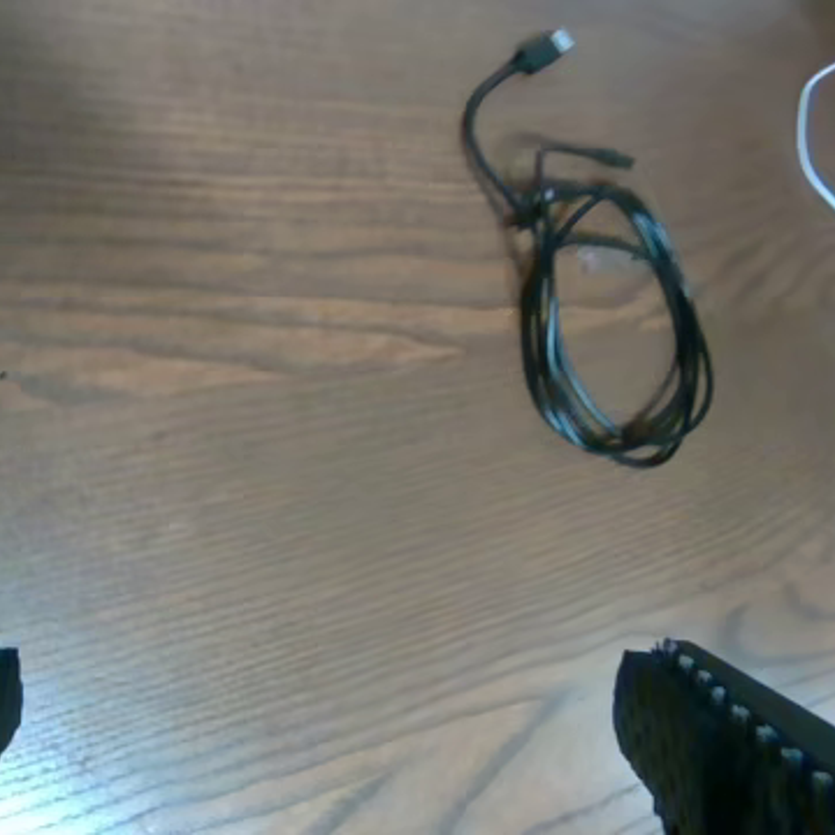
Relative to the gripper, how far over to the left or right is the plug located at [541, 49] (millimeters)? 125 right
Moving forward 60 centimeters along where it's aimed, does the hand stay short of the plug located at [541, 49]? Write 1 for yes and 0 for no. 0
